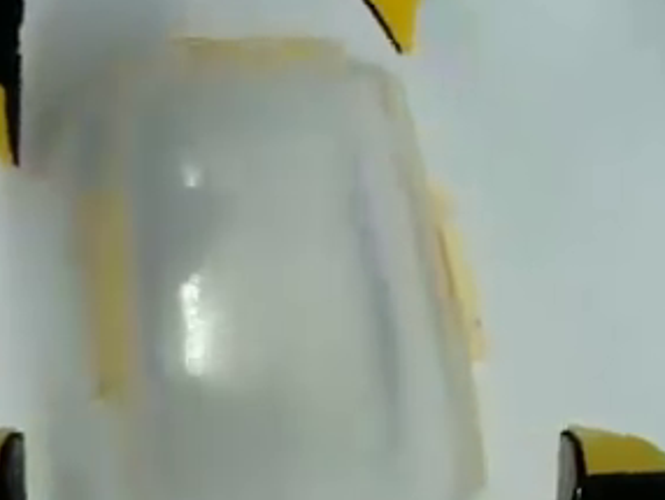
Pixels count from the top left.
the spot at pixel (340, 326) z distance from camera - 8.7 in.
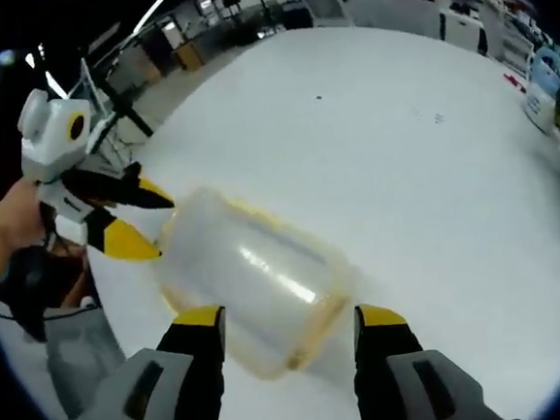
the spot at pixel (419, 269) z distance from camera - 6.3 in.
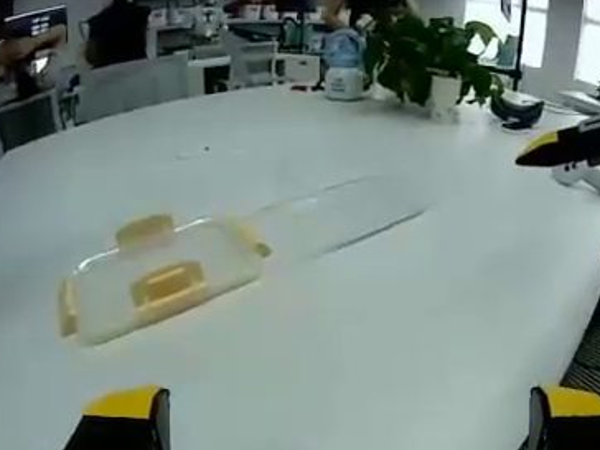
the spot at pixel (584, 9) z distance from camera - 130.6 in.
